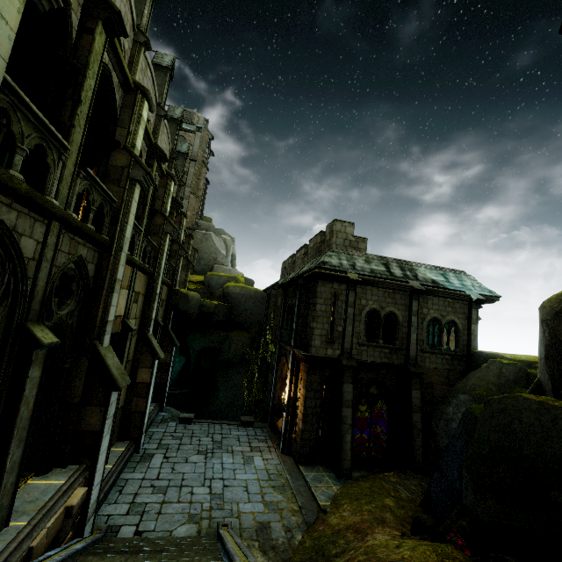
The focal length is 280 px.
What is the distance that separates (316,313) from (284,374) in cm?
655

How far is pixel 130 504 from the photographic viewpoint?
9.97 m

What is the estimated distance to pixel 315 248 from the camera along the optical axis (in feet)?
64.7

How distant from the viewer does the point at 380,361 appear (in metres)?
14.8

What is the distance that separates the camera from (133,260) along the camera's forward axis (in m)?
11.2

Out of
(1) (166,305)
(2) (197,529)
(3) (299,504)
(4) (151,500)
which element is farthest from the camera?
(1) (166,305)

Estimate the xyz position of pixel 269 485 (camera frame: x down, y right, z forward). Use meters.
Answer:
(8.83, -0.51, 12.16)

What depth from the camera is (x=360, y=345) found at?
47.5 feet

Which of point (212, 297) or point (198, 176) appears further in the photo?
point (198, 176)

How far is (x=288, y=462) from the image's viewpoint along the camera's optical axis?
1427 centimetres

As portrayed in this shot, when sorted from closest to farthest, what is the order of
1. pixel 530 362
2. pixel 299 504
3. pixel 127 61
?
pixel 299 504 < pixel 530 362 < pixel 127 61

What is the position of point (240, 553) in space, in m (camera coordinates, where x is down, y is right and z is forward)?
(6.09, -0.91, 6.28)

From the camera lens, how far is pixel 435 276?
672 inches

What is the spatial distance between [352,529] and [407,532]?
1633 millimetres

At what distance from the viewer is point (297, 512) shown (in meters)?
10.6

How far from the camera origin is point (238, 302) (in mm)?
27125

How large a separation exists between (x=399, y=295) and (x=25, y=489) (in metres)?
16.0

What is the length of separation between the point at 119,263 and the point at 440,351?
52.2ft

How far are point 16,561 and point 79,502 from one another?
75.7 inches

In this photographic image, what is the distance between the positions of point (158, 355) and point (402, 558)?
39.6 ft

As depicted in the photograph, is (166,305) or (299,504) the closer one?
(299,504)

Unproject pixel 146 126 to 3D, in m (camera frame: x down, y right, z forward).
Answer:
(-6.20, -5.43, 11.31)

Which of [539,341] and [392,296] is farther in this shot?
[392,296]
